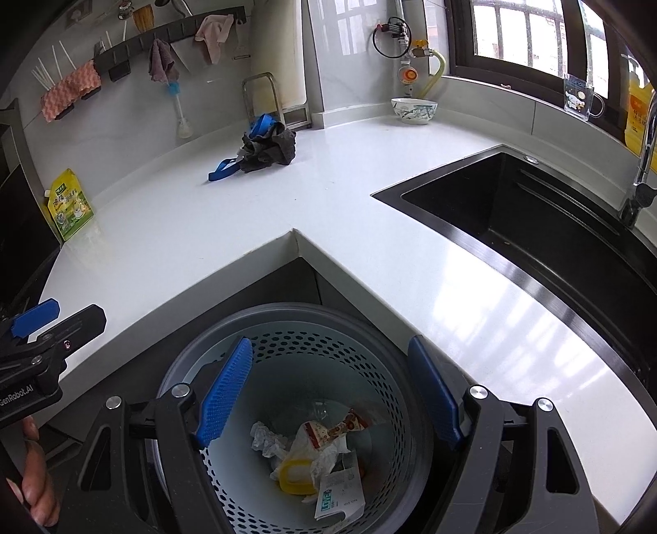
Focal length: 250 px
lens-to-pixel [268, 481] distance: 12.0in
pixel [242, 110] depth from viewpoint: 23.4in
pixel [220, 212] camera range: 11.3in
lens-to-pixel [302, 349] distance: 12.0in
